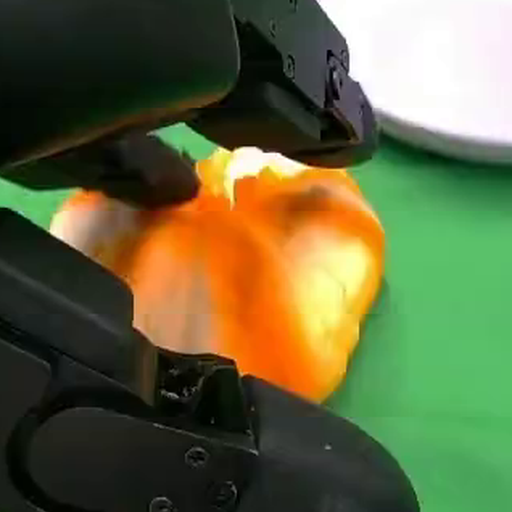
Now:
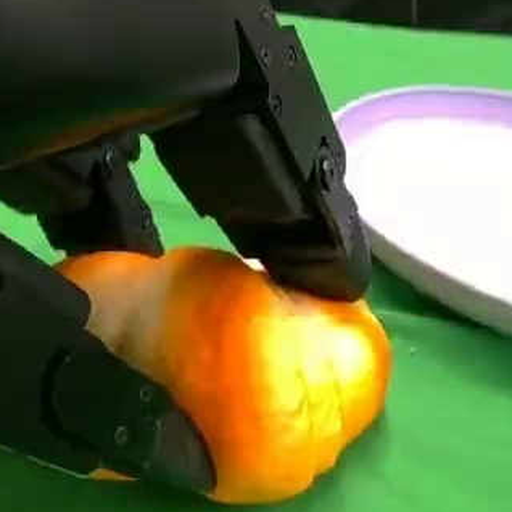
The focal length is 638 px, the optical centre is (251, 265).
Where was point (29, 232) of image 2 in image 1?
hidden
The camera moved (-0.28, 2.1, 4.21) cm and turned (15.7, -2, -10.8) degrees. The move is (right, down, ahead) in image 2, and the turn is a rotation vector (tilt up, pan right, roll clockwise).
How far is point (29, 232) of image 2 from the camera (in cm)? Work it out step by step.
Match in image 1: hidden, so can't triangulate
Depth ≈ 23.3 cm
